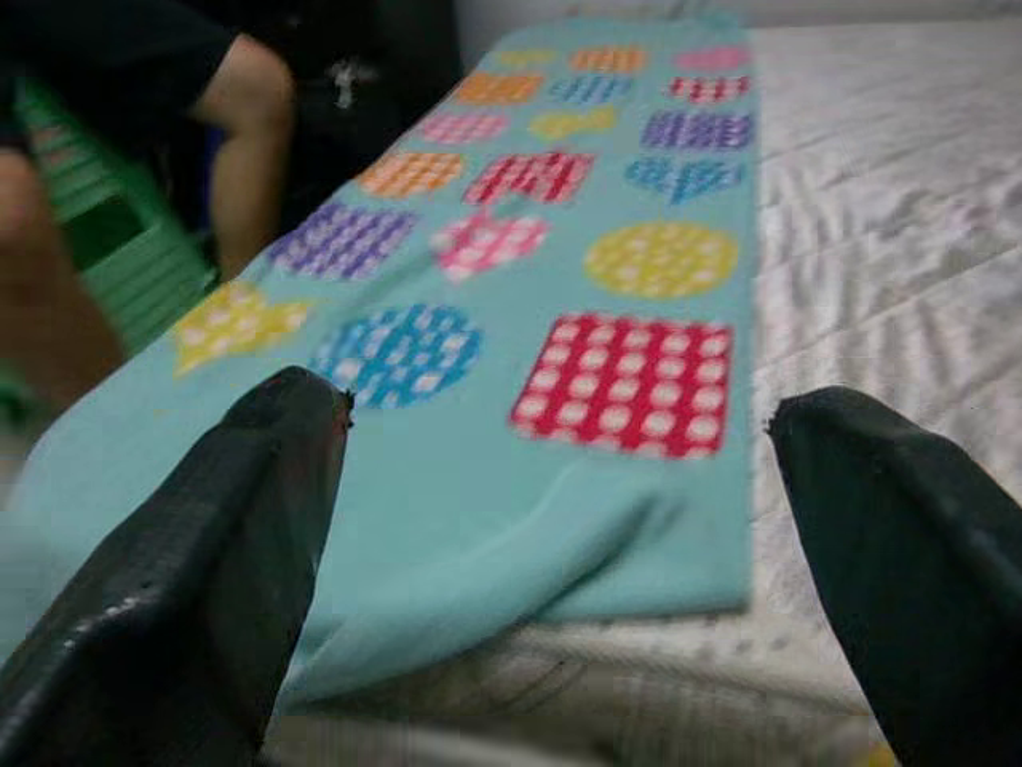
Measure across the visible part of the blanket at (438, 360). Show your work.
Actual span ≈ 47.3 cm
Opposite edges: (133, 360), (752, 360)
Apparent span = 752 - 133 = 619 px
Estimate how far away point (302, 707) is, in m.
0.335
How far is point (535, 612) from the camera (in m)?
0.300
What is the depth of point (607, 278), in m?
0.550
